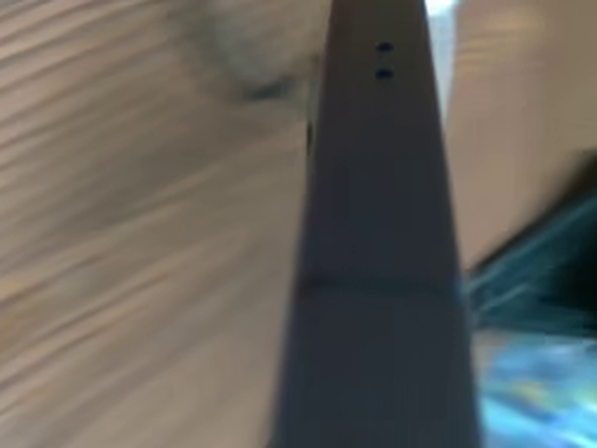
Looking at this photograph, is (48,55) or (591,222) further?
(48,55)

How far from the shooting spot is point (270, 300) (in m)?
0.443

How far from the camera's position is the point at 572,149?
0.947m

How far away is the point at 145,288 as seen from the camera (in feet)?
1.134

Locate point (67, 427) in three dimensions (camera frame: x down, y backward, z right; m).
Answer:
(0.084, -0.319, -0.095)

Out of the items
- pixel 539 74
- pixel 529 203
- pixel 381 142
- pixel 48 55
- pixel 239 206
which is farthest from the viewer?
pixel 529 203

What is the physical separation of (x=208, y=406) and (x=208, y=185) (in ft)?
0.396

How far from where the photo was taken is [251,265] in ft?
1.372

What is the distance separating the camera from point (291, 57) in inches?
16.40

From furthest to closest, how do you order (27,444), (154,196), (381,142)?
(154,196) > (27,444) > (381,142)

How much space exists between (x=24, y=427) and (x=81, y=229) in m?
0.079

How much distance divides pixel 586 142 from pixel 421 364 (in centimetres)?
93.8

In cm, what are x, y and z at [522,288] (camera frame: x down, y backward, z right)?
(1.8, -21.2, 6.2)

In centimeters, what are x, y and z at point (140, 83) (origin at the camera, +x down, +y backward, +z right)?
(-5.8, -31.8, -6.5)

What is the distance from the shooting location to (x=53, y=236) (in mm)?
293

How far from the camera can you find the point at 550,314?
8.71 inches

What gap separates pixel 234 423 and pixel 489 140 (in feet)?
1.470

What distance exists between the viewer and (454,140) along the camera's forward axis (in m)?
0.670

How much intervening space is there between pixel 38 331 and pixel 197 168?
108 millimetres

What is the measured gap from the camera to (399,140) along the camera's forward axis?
3.66 inches

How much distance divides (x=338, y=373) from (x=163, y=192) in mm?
285

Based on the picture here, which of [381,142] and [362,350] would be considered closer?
[362,350]
